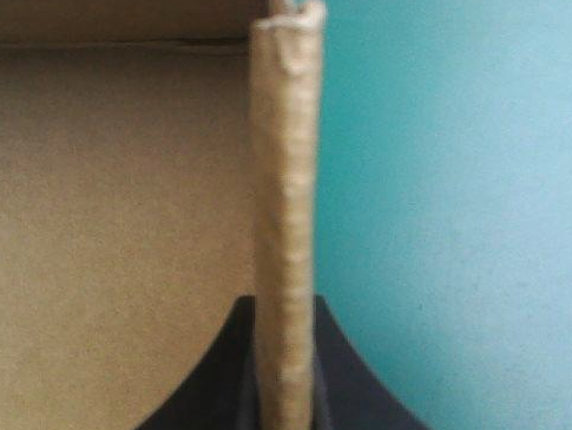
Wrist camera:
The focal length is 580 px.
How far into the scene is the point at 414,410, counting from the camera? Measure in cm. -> 32 centimeters
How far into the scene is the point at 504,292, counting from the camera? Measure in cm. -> 33 centimeters
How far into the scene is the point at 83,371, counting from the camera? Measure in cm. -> 18 centimeters
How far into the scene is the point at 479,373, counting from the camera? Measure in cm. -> 31 centimeters
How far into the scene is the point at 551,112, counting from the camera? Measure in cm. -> 35 centimeters
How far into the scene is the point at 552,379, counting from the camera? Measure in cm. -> 30 centimeters
